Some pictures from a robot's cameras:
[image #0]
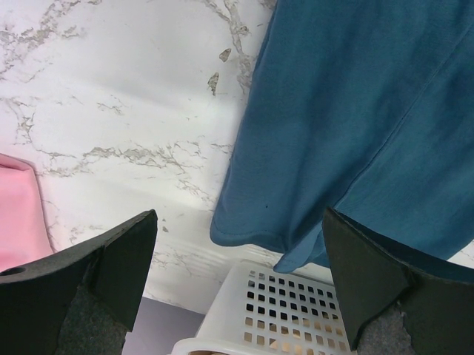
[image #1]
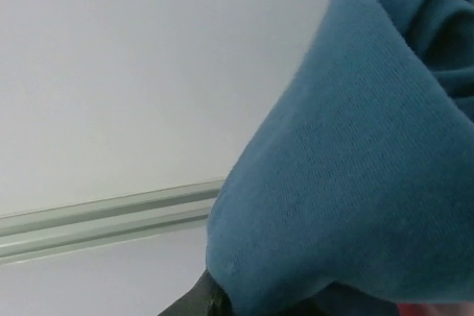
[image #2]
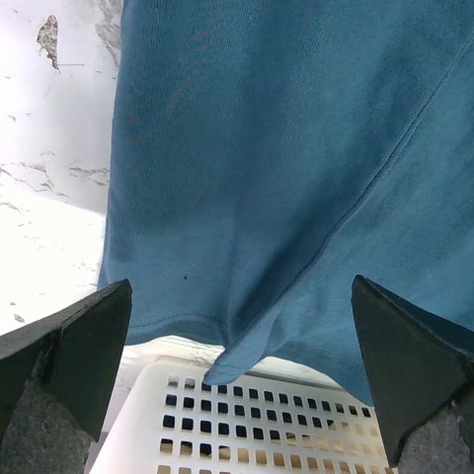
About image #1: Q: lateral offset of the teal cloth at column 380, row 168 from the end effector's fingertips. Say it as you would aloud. right: three centimetres
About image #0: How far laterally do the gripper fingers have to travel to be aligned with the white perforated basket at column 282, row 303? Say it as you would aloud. right: four centimetres
